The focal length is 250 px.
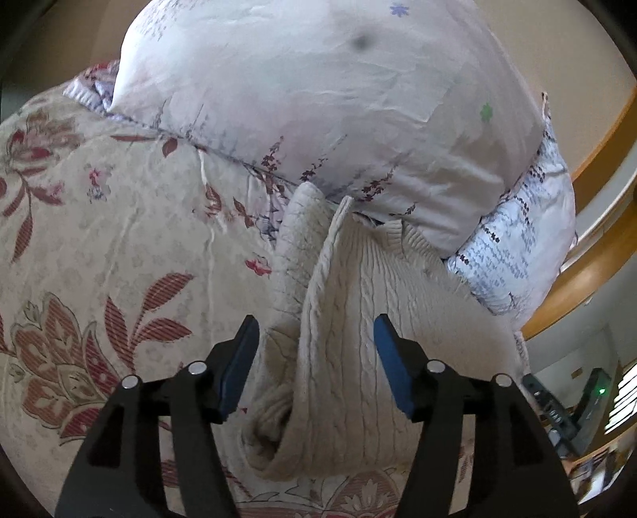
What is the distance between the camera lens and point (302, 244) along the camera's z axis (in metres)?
0.172

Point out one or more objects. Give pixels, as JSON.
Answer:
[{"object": "floral bedspread", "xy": [100, 223]}, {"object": "cream cable-knit sweater", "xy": [358, 319]}]

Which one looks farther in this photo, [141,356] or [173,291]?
[173,291]

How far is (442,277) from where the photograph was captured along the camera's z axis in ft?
1.094

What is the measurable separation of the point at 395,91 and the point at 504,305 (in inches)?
17.66

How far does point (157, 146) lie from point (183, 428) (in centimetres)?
21.8

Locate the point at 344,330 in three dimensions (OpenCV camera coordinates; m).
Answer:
(0.018, 0.046, 0.156)

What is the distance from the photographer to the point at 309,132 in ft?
0.578

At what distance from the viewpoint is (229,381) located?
7.2cm

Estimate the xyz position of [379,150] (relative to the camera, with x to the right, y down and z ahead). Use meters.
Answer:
(0.054, -0.095, 0.192)

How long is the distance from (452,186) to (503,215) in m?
0.177

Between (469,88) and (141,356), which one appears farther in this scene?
(469,88)

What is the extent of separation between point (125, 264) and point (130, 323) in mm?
36

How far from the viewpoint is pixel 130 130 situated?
15.6 centimetres

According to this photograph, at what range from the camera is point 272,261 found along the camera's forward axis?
168 mm

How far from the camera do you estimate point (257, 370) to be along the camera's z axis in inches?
4.62

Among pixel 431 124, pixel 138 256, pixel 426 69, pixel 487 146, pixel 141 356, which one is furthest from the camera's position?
pixel 487 146

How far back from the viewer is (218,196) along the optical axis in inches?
6.96
